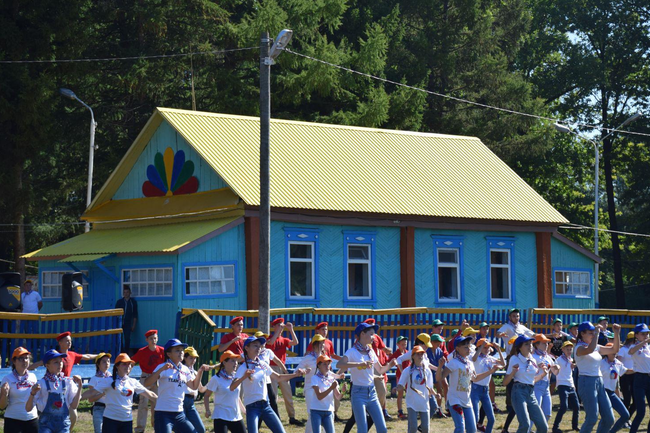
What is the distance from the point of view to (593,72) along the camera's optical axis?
49728mm

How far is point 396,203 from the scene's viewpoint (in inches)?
1111

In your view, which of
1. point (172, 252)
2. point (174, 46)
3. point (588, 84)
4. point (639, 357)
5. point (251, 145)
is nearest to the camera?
point (639, 357)

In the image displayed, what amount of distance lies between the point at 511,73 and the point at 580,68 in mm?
4246

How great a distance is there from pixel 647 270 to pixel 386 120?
60.9 feet

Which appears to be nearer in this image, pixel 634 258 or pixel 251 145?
pixel 251 145

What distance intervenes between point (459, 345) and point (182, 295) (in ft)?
37.7

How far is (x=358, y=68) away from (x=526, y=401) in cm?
2821

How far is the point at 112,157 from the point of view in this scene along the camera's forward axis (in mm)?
39145

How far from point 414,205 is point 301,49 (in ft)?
44.2

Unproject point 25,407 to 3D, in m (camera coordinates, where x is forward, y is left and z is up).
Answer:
(11.88, 3.54, -2.27)

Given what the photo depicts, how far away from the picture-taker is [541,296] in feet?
101

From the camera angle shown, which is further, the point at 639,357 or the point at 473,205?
the point at 473,205

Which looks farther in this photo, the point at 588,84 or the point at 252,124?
the point at 588,84

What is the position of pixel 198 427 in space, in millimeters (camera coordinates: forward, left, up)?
(13101, 1652, -2762)

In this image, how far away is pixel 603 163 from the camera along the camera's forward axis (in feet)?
175

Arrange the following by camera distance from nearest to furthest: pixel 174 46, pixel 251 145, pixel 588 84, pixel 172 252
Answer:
pixel 172 252 < pixel 251 145 < pixel 174 46 < pixel 588 84

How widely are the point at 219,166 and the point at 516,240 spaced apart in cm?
979

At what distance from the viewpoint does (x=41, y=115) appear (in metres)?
34.3

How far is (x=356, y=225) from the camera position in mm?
27380

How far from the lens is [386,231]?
2793cm

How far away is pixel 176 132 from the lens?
27912 millimetres

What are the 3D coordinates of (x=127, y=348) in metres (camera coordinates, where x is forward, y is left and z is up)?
(25.06, 4.93, -3.29)
